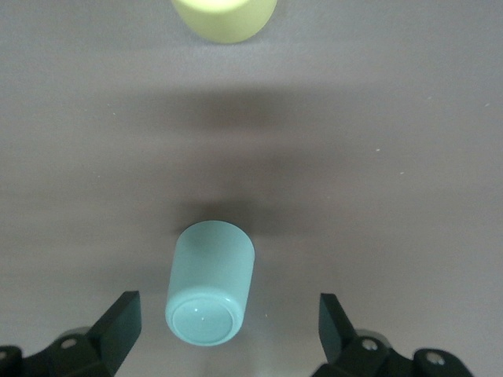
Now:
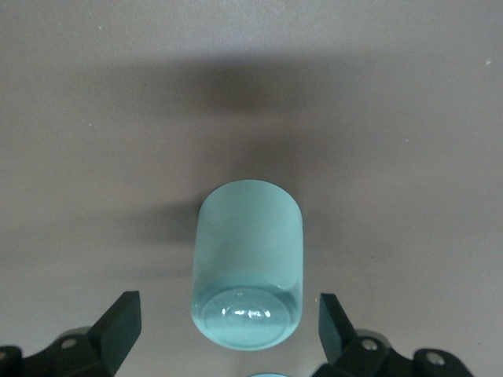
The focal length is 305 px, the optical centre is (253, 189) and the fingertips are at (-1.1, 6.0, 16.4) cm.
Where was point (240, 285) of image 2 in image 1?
[202, 297]
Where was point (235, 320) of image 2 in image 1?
[196, 322]
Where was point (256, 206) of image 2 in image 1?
[219, 241]
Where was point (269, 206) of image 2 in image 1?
[229, 240]
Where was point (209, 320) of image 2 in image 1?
[178, 321]
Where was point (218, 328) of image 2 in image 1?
[184, 327]
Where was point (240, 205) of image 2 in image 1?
[207, 239]
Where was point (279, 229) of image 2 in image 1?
[233, 258]
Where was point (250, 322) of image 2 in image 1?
[207, 323]
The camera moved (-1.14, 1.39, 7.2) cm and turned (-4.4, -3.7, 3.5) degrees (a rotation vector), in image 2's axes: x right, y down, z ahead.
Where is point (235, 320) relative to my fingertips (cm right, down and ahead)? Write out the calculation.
Same point in image 1: (196, 322)
Lens distortion: small
Corrected for the turn = (196, 322) rotated by (4.4, 3.7, -3.5) degrees = (225, 296)
Parallax in y = 296 - 320 = -24 px
Pixels from centre = 296 - 189 = 107 px
Depth = (focal length * move down - pixels from centre * move ahead) / parallax = (305 * 1.39 - 107 * 7.2) / (-24) = (423.95 - 770.4) / (-24) = -346.45 / (-24) = 14.4 cm
Right of the camera = (x - centre x) * depth / focal length = (235 - 253) * 14.4 / 305 = -0.8 cm
Down from the camera = (y - centre y) * depth / focal length = (320 - 189) * 14.4 / 305 = 6.2 cm
Offset = (right, down, depth) - fingertips = (-0.8, 6.2, 14.4) - (-1.1, 6.0, 16.4) = (0.3, 0.2, -2.0) cm
Between the fingers? yes
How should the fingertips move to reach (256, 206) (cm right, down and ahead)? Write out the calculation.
Same point in image 1: (219, 241)
Lens distortion: small
Corrected for the turn = (219, 241) rotated by (4.4, 3.7, -3.5) degrees = (242, 218)
Parallax in x = 242 - 256 = -14 px
Pixels from centre = 242 - 253 = -11 px
Depth = (focal length * move right - pixels from centre * move ahead) / parallax = (305 * (-1.14) - (-11) * 7.2) / (-14) = (-347.7 - (-79.2)) / (-14) = -268.5 / (-14) = 19.2 cm
Right of the camera = (x - centre x) * depth / focal length = (256 - 253) * 19.2 / 305 = 0.2 cm
Down from the camera = (y - centre y) * depth / focal length = (206 - 189) * 19.2 / 305 = 1.1 cm
Offset = (right, down, depth) - fingertips = (0.2, 1.1, 19.2) - (-1.1, 6.0, 16.4) = (1.3, -4.9, 2.8) cm
Between the fingers? no
